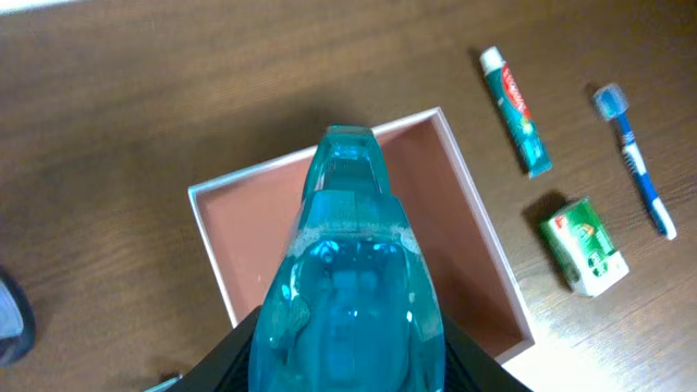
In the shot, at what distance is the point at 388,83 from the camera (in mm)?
376

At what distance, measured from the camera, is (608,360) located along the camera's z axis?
0.366 m

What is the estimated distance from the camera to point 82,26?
0.324 m

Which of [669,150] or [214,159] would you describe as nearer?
[214,159]

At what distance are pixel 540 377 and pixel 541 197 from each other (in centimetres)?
18.4

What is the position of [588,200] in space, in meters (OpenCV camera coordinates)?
(0.250, 0.004, 0.367)

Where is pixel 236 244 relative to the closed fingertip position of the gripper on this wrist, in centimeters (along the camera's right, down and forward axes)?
(-10.0, 0.9, 22.1)

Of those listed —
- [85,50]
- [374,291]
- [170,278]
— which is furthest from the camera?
[85,50]

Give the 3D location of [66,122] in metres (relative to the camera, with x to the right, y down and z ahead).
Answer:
(-0.248, -0.065, 0.306)

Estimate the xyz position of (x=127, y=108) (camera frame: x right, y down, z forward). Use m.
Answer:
(-0.201, -0.080, 0.318)

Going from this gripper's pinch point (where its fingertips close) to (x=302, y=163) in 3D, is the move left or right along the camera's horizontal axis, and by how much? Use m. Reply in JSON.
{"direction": "left", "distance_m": 0.035}

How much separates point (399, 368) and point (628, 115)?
1.702ft

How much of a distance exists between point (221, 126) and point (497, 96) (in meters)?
0.293

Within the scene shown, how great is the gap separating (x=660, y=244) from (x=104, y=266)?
1.895ft

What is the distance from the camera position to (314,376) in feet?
0.197

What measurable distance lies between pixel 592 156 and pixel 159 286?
1.562ft

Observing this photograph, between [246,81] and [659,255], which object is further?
[659,255]

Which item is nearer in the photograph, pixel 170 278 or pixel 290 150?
pixel 170 278

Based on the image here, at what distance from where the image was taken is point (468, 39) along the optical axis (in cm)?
40.7

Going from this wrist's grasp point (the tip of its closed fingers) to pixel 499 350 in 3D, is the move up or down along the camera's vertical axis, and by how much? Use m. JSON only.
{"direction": "down", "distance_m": 0.082}

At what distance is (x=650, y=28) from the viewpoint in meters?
0.468

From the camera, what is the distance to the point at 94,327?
28.3 centimetres

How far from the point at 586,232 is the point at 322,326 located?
1.256 feet

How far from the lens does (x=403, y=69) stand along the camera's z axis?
1.256ft

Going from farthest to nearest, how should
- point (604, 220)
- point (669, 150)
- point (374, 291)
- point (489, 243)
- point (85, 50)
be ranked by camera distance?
point (669, 150) > point (604, 220) > point (85, 50) > point (489, 243) > point (374, 291)

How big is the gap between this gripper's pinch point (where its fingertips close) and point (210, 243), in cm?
16.0

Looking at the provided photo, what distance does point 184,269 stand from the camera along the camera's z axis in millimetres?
303
